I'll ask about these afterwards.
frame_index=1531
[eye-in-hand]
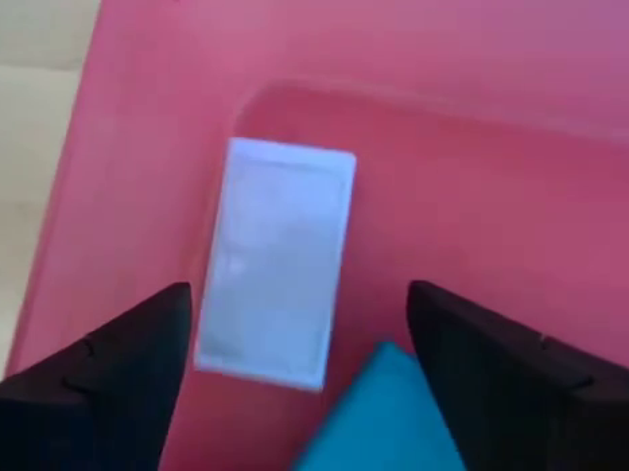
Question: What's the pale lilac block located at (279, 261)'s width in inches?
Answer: 1.4

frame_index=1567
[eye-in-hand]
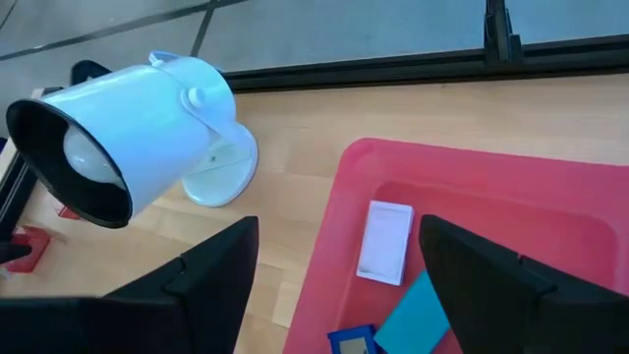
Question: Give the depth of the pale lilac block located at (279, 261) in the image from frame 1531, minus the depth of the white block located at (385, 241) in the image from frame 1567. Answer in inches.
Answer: -5.3

